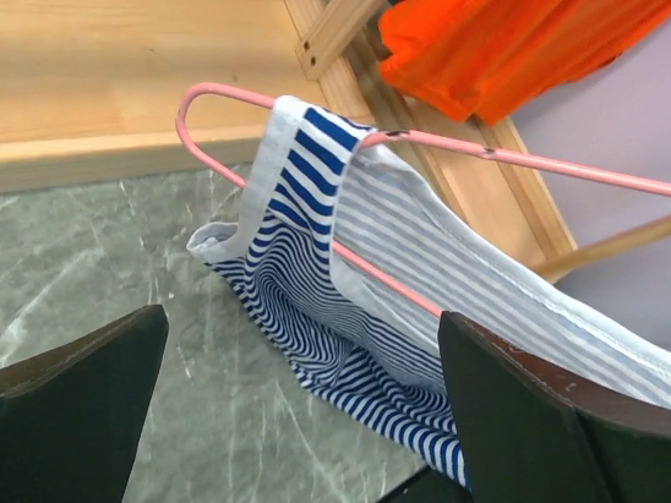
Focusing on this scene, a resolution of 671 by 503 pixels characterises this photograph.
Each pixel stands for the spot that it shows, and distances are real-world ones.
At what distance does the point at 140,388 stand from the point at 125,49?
45.3 cm

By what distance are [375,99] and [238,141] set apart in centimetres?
24.4

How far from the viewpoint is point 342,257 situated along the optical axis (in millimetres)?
224

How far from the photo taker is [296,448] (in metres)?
0.440

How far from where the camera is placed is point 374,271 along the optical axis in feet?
0.745

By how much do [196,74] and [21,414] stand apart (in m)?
0.499

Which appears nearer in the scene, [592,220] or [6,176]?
[6,176]

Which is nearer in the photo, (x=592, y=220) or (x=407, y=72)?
(x=407, y=72)

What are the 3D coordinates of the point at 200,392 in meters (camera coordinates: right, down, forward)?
(-0.118, 0.122, 0.409)

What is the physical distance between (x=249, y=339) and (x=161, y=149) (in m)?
0.190

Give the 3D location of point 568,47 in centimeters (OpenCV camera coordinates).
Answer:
(28.5, -25.0, 59.6)

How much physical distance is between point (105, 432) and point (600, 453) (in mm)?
97

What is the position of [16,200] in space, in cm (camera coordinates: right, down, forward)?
(-26.0, -4.2, 38.0)

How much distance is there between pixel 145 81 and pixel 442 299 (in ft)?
1.302

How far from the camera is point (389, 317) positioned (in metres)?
0.246

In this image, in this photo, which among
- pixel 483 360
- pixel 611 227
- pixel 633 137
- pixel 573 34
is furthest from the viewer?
pixel 611 227

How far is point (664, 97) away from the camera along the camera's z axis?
2.120 feet

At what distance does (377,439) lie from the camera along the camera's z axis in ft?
1.609

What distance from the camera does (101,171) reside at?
408 millimetres

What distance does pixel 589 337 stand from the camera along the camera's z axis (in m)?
0.214

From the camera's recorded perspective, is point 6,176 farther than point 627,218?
No

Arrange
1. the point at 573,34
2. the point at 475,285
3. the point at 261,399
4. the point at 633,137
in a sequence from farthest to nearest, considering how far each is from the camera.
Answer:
1. the point at 633,137
2. the point at 573,34
3. the point at 261,399
4. the point at 475,285

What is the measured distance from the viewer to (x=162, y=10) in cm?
51.6
